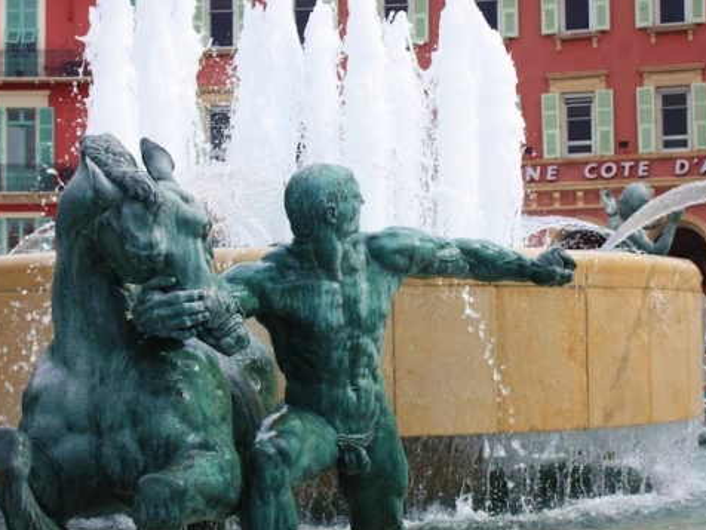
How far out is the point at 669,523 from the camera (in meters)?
6.87

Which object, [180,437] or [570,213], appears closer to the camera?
[180,437]

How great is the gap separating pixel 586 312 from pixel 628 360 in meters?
0.43

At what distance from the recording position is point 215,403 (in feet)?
12.9

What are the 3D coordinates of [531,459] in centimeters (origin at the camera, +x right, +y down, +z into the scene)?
(95, 103, 710)

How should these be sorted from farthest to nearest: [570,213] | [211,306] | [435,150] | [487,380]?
[570,213]
[435,150]
[487,380]
[211,306]

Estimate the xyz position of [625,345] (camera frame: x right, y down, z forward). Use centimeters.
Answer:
(152, 45, 751)

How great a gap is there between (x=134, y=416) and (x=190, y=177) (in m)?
7.69

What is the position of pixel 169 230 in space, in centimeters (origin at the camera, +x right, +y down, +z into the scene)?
(-51, -10, 375)

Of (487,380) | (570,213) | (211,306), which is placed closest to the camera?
(211,306)

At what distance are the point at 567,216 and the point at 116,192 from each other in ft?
102

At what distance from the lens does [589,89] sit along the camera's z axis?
35.5 metres

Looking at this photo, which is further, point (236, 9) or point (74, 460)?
point (236, 9)

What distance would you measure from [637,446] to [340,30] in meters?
29.8

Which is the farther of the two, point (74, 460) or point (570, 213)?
point (570, 213)

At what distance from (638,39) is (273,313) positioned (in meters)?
32.5

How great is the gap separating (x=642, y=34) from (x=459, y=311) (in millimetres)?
29822

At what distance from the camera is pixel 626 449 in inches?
297

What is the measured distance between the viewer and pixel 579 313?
23.8 feet

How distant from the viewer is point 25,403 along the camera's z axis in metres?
3.94

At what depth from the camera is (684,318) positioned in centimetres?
811

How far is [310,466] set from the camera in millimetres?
4174

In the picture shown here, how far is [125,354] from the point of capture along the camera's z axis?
386 cm
